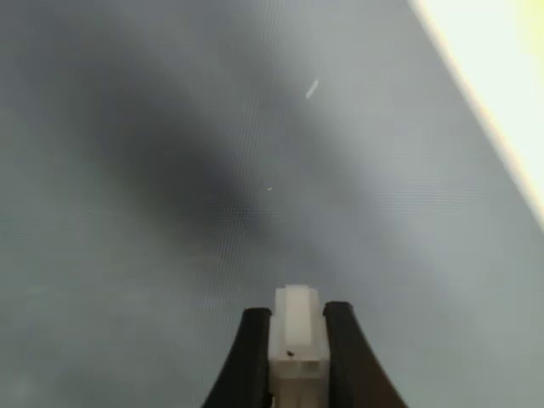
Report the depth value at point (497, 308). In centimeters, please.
18.3 centimeters.

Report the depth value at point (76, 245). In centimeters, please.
16.9 centimeters.

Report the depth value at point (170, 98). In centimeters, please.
15.3 centimeters.

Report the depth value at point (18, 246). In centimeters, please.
16.8 centimeters.

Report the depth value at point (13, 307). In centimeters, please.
17.6 centimeters.

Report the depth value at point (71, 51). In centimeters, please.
14.8 centimeters.

